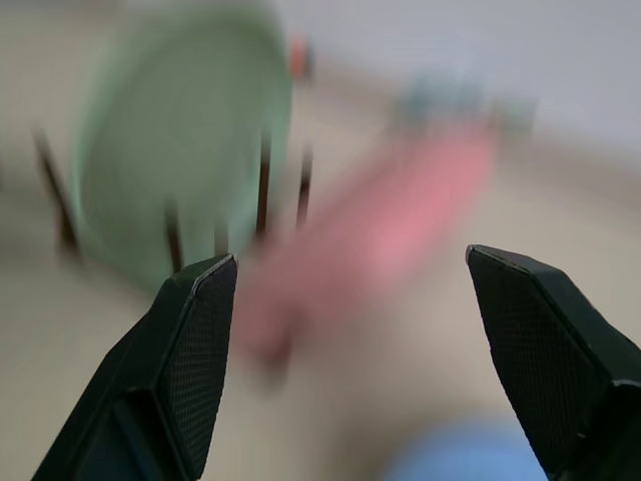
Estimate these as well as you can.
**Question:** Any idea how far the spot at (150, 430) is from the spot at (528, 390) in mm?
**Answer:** 68 mm

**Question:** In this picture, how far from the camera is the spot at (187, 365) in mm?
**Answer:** 68 mm

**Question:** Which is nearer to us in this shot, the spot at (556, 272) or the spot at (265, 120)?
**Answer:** the spot at (556, 272)

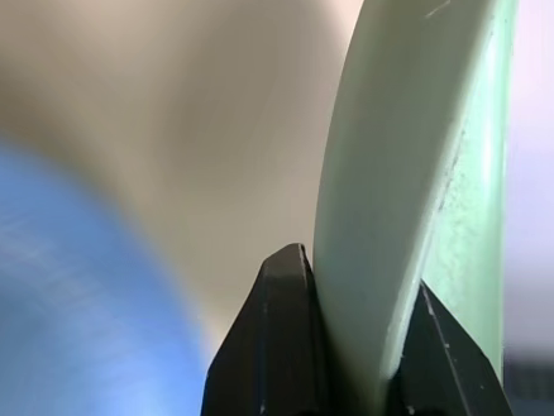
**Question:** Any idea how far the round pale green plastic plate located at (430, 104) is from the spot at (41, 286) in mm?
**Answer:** 137 mm

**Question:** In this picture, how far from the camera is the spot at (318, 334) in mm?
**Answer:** 66 mm

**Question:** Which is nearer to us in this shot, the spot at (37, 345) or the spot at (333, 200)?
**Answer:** the spot at (333, 200)

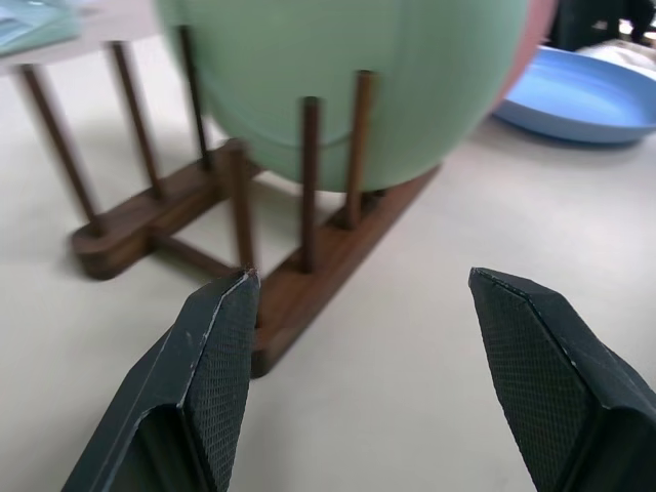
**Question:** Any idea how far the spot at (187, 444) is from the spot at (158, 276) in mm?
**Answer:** 167 mm

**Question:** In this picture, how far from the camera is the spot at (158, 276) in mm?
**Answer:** 212 mm

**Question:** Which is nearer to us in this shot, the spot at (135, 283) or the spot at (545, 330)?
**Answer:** the spot at (545, 330)

